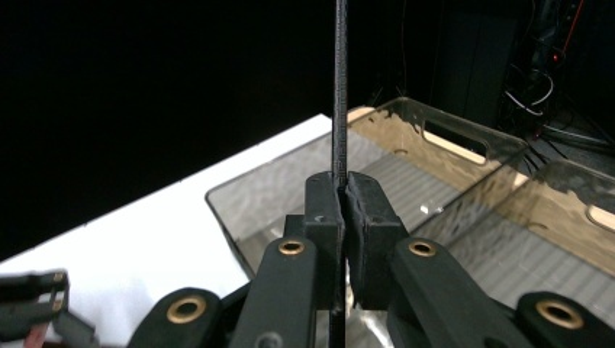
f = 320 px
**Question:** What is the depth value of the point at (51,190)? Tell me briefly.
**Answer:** The point at (51,190) is at a depth of 83.3 centimeters.

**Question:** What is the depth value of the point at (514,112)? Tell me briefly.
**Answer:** The point at (514,112) is at a depth of 129.3 centimeters.

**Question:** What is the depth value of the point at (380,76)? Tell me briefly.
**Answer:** The point at (380,76) is at a depth of 137.6 centimeters.

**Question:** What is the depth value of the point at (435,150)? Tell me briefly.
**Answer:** The point at (435,150) is at a depth of 37.4 centimeters.

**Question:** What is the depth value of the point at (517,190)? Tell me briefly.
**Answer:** The point at (517,190) is at a depth of 23.8 centimeters.

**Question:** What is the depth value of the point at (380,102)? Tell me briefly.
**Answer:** The point at (380,102) is at a depth of 143.1 centimeters.

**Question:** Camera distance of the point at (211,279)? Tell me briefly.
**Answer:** The depth at the point at (211,279) is 30.9 centimeters.

